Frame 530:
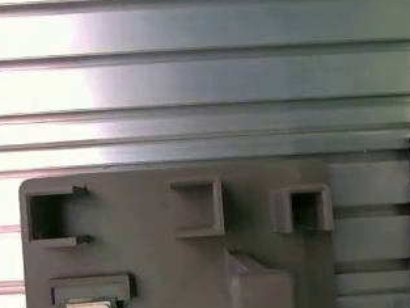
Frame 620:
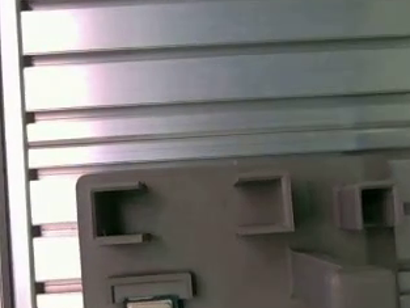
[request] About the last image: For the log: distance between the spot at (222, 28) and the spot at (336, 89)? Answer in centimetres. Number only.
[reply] 9.1
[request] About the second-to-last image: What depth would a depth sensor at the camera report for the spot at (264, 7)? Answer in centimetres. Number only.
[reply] 39.1
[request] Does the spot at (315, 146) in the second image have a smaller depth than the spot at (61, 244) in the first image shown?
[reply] No
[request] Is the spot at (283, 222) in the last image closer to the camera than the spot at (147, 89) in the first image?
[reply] Yes
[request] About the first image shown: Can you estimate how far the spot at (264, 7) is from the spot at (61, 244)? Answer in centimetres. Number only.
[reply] 22.3
